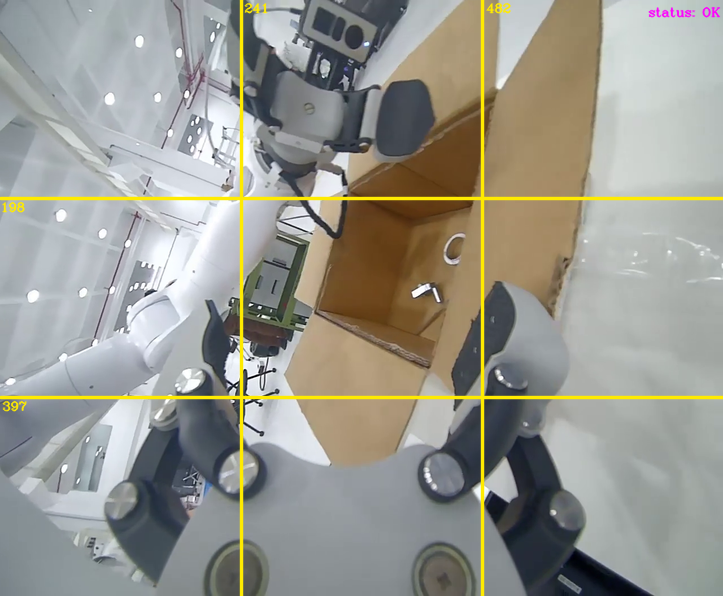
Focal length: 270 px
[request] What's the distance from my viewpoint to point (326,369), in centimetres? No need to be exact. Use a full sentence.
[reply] The range from the camera to point (326,369) is 35 cm.
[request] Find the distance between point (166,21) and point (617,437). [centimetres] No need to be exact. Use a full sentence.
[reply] In the real scene, point (166,21) and point (617,437) are separated by 729 cm, point to point.
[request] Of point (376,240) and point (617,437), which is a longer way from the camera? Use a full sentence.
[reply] Of point (376,240) and point (617,437), the one sitting further away is point (376,240).
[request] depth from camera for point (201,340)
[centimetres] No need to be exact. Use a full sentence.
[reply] The estimated depth of point (201,340) from the camera is 9 cm.
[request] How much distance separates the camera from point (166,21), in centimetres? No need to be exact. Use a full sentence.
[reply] In camera coordinates, point (166,21) has a depth of 433 cm.
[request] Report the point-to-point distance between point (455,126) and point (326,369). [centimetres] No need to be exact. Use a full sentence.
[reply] The segment joining point (455,126) and point (326,369) has a length of 31 cm.
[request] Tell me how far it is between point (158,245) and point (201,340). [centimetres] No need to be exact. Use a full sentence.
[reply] The real-world distance between point (158,245) and point (201,340) is approximately 707 cm.
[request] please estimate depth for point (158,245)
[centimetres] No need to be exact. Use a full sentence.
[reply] From the lens, point (158,245) is about 577 cm away.
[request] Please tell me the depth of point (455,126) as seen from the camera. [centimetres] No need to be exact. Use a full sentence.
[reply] From the lens, point (455,126) is about 25 cm away.
